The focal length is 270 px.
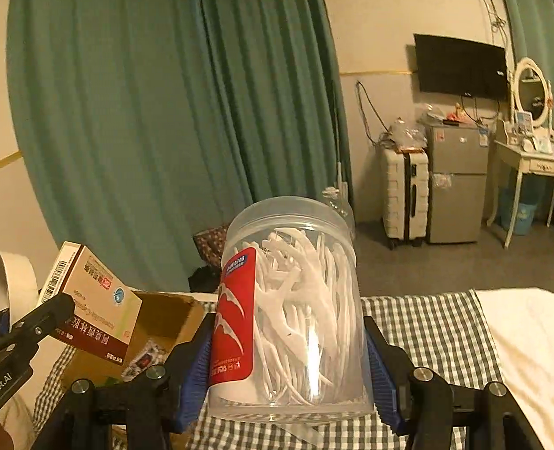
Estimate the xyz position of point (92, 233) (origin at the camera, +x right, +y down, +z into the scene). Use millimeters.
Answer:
(-740, 17, 911)

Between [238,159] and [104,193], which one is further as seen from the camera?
[238,159]

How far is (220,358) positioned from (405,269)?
160.0 centimetres

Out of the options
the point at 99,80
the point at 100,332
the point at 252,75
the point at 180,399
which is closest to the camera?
the point at 180,399

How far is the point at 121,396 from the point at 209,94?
81.15 inches

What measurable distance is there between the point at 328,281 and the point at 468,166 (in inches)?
66.14

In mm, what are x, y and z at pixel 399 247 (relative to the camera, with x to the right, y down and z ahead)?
(800, 139, 1659)

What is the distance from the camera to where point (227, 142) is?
200.5 centimetres

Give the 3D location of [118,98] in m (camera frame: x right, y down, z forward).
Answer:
(-0.732, -0.598, 1.007)

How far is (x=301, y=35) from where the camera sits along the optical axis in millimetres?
1587

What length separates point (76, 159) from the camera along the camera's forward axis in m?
0.826

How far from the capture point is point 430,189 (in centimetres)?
144.6

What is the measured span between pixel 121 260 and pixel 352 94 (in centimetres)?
168.8

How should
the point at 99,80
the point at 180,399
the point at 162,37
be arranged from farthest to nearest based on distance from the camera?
the point at 162,37 → the point at 99,80 → the point at 180,399

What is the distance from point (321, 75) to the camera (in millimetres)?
1674

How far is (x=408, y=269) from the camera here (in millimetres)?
1456

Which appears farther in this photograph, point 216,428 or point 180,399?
point 216,428

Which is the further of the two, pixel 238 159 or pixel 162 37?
pixel 238 159

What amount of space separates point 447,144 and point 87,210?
179.8 centimetres

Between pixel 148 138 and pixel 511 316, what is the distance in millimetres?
1560

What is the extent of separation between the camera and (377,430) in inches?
11.74

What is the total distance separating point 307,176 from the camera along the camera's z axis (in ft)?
6.801

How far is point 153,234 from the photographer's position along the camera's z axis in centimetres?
124.8
